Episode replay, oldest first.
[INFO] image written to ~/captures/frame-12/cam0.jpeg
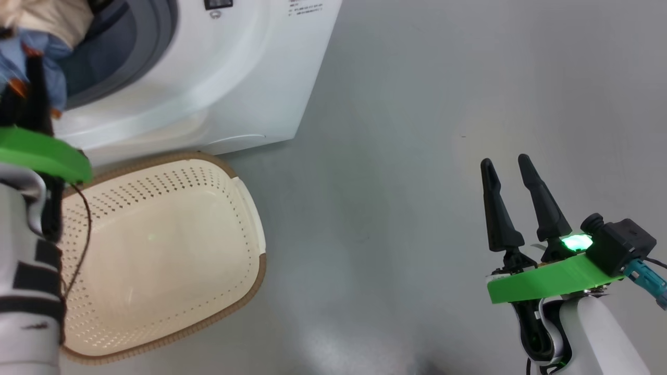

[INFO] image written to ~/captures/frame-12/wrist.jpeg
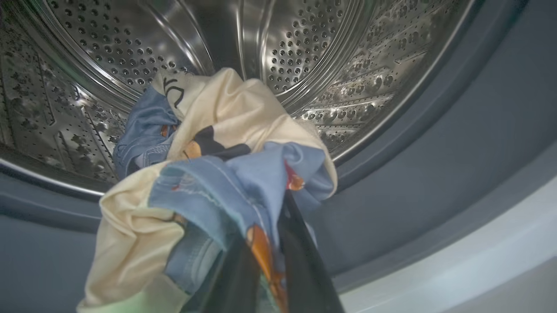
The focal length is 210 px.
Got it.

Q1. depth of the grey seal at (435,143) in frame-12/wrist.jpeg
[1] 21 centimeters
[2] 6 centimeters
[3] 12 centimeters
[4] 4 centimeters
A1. [3] 12 centimeters

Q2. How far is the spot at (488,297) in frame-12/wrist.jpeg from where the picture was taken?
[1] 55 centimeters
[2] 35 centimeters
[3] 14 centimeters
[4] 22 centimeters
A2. [3] 14 centimeters

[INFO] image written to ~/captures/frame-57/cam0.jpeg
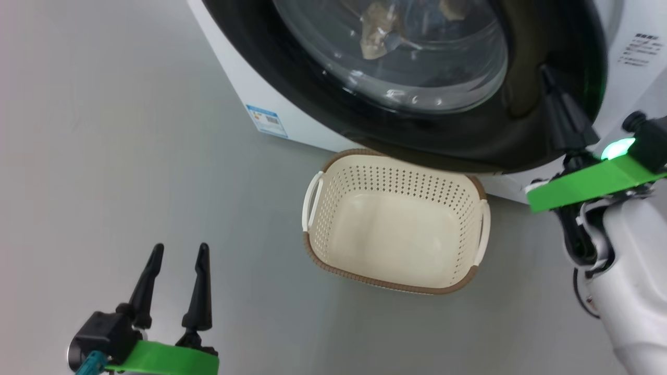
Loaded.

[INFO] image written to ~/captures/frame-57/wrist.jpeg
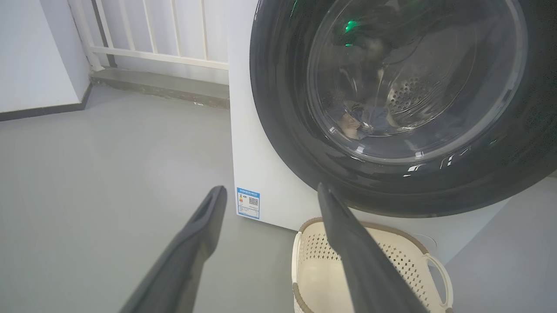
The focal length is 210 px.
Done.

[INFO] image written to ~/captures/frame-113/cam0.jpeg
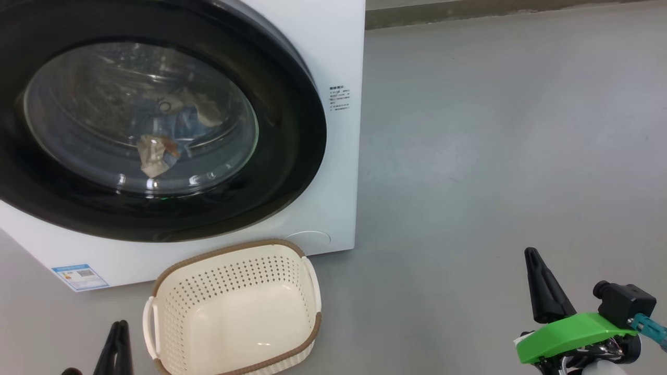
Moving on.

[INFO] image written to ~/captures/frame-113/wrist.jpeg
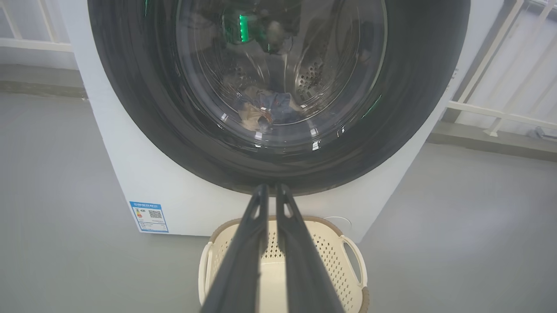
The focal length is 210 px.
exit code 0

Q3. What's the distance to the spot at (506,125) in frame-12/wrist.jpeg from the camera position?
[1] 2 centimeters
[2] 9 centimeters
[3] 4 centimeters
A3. [2] 9 centimeters

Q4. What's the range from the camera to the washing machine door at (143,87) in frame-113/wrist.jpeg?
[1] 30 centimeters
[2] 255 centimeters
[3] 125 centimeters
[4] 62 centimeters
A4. [1] 30 centimeters

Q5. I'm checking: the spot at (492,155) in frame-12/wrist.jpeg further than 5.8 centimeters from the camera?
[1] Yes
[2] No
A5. [1] Yes

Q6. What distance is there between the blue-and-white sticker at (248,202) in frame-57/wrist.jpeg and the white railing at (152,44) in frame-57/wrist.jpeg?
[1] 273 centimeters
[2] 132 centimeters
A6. [2] 132 centimeters

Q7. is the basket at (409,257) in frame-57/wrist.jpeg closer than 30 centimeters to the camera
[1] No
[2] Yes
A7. [1] No

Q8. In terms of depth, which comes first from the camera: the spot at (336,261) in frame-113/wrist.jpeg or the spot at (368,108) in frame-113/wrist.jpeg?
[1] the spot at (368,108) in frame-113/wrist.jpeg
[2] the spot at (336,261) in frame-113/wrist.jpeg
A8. [1] the spot at (368,108) in frame-113/wrist.jpeg

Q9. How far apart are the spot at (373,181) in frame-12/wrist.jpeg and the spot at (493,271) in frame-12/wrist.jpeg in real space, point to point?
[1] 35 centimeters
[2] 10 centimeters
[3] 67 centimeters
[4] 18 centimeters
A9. [2] 10 centimeters

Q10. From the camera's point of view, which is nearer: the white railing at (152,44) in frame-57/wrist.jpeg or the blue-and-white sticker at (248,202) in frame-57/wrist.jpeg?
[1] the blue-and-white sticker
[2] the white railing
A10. [1] the blue-and-white sticker

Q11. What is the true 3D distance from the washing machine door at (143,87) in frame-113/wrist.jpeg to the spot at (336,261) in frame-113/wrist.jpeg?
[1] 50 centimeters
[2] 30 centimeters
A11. [1] 50 centimeters

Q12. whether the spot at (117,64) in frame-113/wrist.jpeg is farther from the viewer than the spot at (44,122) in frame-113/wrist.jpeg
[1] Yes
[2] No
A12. [2] No

